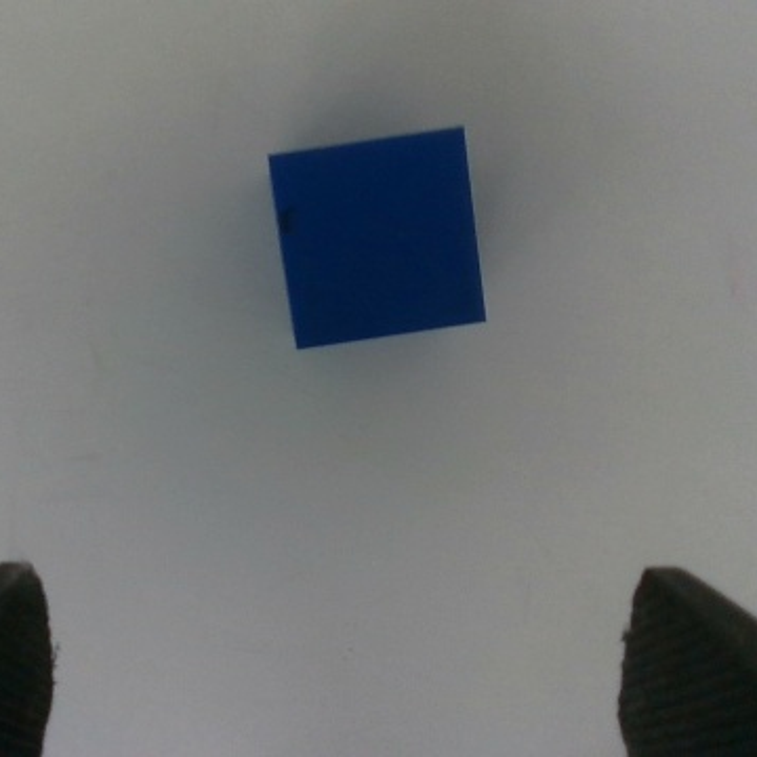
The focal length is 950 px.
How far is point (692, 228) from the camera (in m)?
0.285
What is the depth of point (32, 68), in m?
0.280
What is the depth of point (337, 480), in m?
0.295
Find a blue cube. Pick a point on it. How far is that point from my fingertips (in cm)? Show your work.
Where the fingertips would meet: pixel (332, 639), depth ≈ 11.9 cm
Blue cube: pixel (377, 234), depth ≈ 23.4 cm
Forward = object depth - fingertip depth = 23.4 - 11.9 = 11.5 cm
Right of the fingertips ≈ 1.8 cm
Down from the fingertips ≈ -6.9 cm
Total distance = √(forward² + right² + down²) = √(11.5² + 1.8² + (-6.9)²) = 13.5 cm
